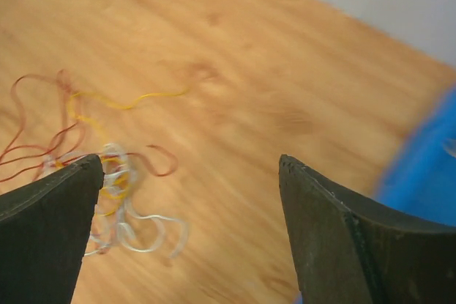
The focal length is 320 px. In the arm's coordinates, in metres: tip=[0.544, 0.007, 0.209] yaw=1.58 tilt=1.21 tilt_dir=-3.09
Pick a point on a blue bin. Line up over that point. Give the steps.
Blue bin: pixel (432, 187)
Going straight down, the gripper lands at: (216, 202)
Error right in the picture ≈ 0.202 m
Error up in the picture ≈ 0.009 m
Picture right, in the arm's axes = (cos(yaw), sin(yaw)) = (cos(1.58), sin(1.58)) = (-0.009, 1.000)
Picture up, in the arm's axes = (-sin(yaw), cos(yaw)) = (-1.000, -0.009)
Move = error right · picture right + error up · picture up = 0.202 · (-0.009, 1.000) + 0.009 · (-1.000, -0.009) = (-0.011, 0.202) m
New position = tip + move = (0.544, 0.007) + (-0.011, 0.202) = (0.533, 0.209) m
Length of the move = √((-0.011)² + 0.202²) = 0.202 m
Lined up to begin with (within 0.02 m)? 0.202 ≥ 0.02, so no
